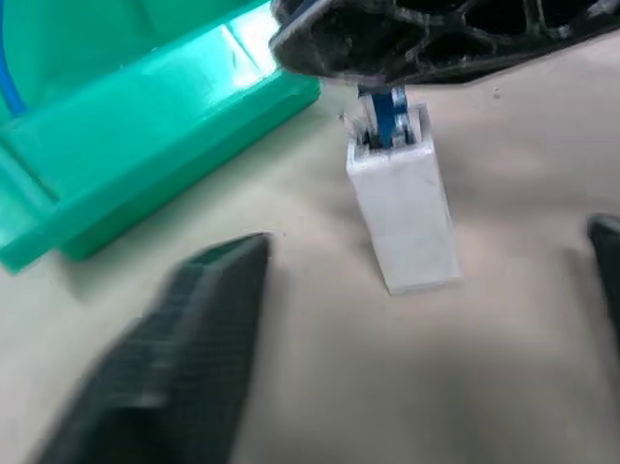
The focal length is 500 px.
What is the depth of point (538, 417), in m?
0.09
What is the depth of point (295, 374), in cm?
9.8
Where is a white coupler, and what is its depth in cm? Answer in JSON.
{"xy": [404, 216], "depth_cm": 9.7}
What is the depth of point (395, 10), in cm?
6.5
